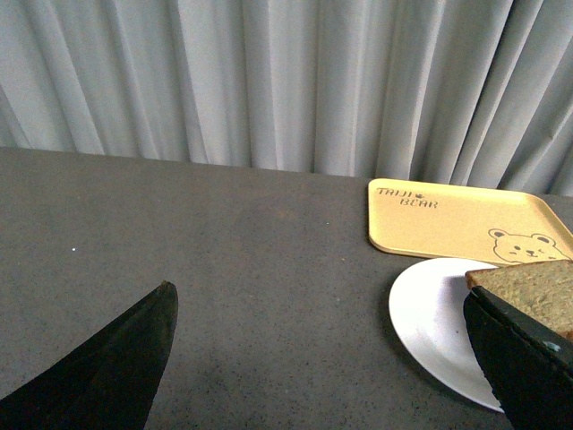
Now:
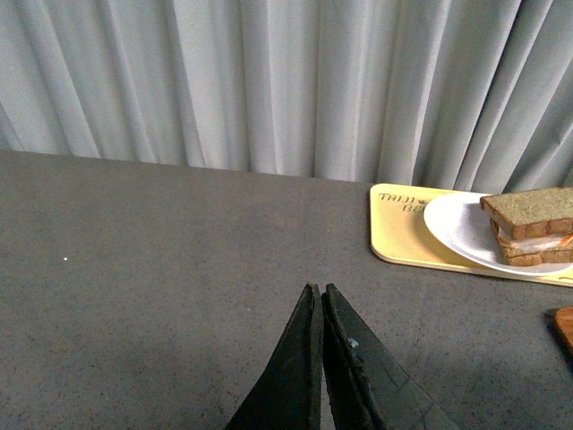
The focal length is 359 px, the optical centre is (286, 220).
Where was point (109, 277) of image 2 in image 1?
[116, 266]
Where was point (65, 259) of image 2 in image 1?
[73, 249]
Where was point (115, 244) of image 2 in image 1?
[121, 235]
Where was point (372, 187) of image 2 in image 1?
[371, 182]
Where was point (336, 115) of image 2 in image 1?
[335, 112]
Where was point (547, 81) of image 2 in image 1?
[538, 79]
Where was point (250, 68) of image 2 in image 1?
[251, 66]
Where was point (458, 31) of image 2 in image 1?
[453, 31]
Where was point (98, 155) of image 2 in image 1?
[103, 152]
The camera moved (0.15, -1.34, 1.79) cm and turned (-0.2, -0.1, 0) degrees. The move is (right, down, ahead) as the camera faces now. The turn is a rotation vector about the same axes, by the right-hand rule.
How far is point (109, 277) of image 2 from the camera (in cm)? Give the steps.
In image 1: (116, 266)
Lens distortion: small
Without the rotation = (116, 266) rotated by (0.2, 0.1, 0) degrees = (117, 265)
Shift in y = 265 − 277 = -12 px
Pixels from centre = 265 − 220 = 45 px
Depth = (focal length × move down − pixels from centre × move ahead) / shift = (359 × (-1.34) − 45 × 1.79) / (-12) = (-481.06 − 80.55) / (-12) = -561.61 / (-12) = 46.8 cm
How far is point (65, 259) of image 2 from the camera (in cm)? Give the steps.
In image 1: (73, 249)
Lens distortion: small
Without the rotation = (73, 249) rotated by (0.2, 0.1, 0) degrees = (74, 248)
Shift in y = 248 − 259 = -11 px
Pixels from centre = 248 − 220 = 28 px
Depth = (focal length × move down − pixels from centre × move ahead) / shift = (359 × (-1.34) − 28 × 1.79) / (-11) = (-481.06 − 50.12) / (-11) = -531.18 / (-11) = 48.3 cm
